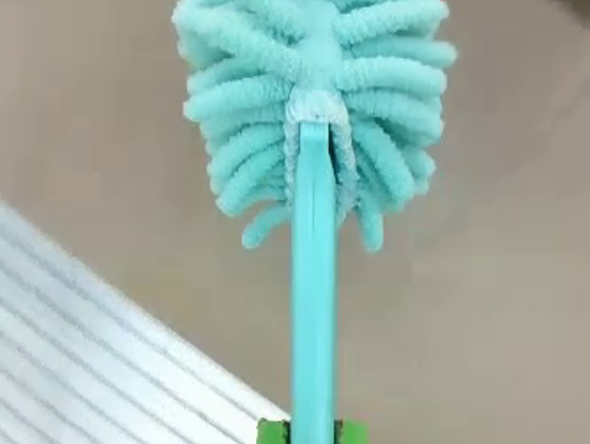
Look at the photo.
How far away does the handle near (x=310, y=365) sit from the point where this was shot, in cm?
About 12.6 cm.
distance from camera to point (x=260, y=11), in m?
About 0.138 m.
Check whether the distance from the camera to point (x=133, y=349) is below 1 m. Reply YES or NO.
YES.
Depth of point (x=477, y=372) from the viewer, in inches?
About 17.9 in.
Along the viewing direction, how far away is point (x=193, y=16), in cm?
About 14.1 cm.
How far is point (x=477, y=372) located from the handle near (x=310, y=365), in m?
About 0.364 m.
